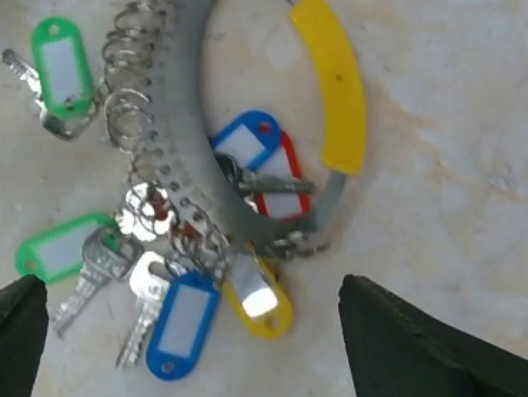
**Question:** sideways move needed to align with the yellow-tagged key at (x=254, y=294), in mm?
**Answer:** 22mm right

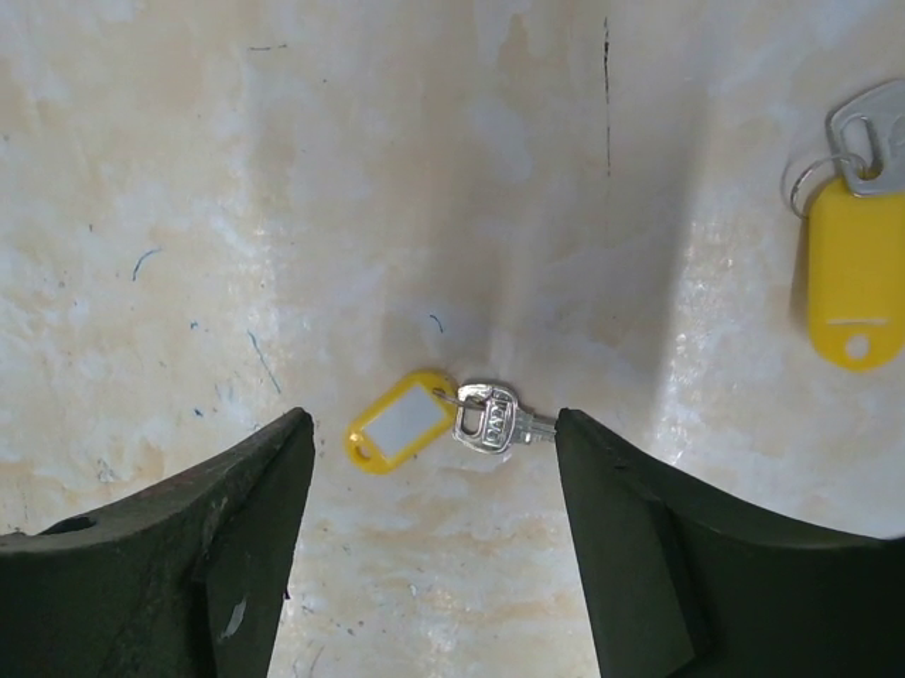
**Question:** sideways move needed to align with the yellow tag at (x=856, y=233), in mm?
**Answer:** 103mm right

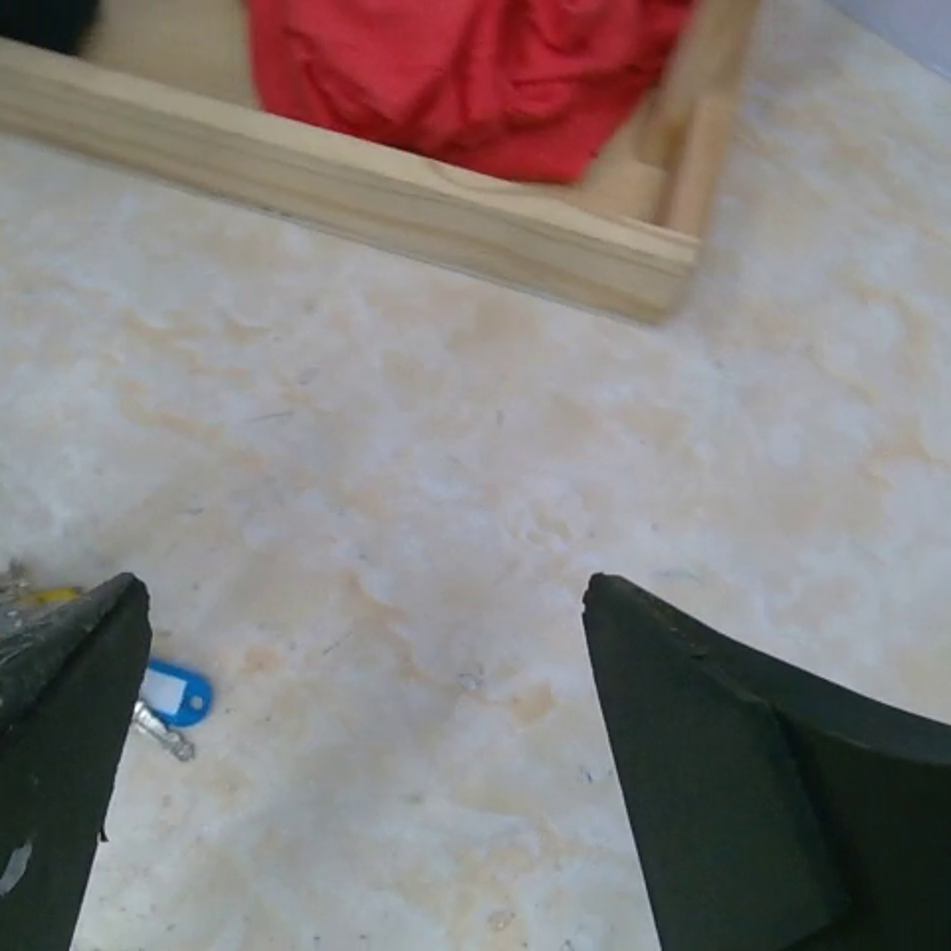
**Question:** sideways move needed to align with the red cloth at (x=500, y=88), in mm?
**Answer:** 54mm right

